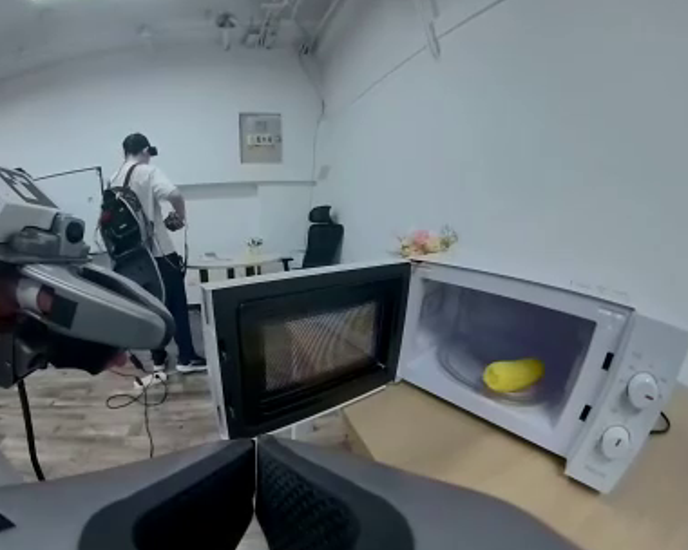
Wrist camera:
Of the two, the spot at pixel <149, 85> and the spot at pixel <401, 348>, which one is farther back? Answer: In this photo, of the spot at pixel <149, 85> and the spot at pixel <401, 348>, the more distant one is the spot at pixel <149, 85>.
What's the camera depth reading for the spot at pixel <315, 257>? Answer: Seen from the camera, the spot at pixel <315, 257> lies at a depth of 8.5 ft.
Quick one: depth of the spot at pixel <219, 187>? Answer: The range from the camera to the spot at pixel <219, 187> is 7.8 ft.
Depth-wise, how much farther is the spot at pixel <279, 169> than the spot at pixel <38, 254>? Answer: The spot at pixel <279, 169> is more remote from the camera than the spot at pixel <38, 254> by 8.2 ft.
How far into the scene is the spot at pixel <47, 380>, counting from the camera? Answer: The estimated depth of the spot at pixel <47, 380> from the camera is 3.4 ft.
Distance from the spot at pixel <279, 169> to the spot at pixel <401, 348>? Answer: The 3D distance between the spot at pixel <401, 348> and the spot at pixel <279, 169> comes to 8.2 ft.
